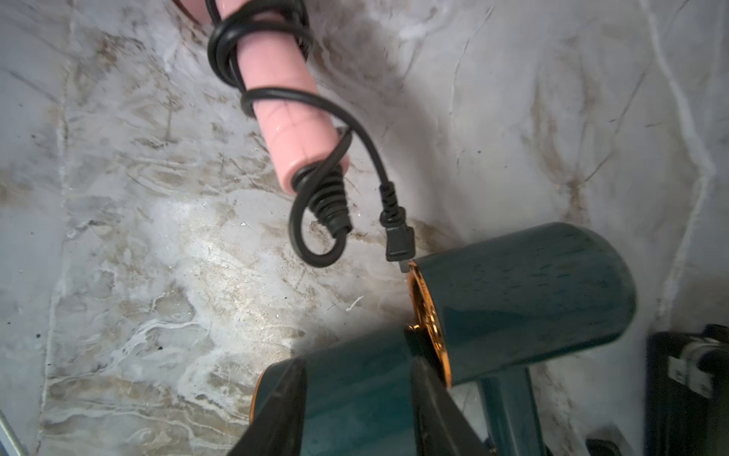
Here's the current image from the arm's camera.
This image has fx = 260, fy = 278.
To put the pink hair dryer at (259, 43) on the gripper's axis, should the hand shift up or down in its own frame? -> To aim directly at the pink hair dryer at (259, 43), the end effector must shift, in its own frame, up.
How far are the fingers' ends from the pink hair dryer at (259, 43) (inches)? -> The fingertips are 5.9 in from the pink hair dryer at (259, 43).
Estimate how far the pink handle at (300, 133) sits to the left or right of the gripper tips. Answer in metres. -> Should be 0.029 m to the left.
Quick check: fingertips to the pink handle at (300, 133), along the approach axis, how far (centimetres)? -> Around 6.3 cm to go.
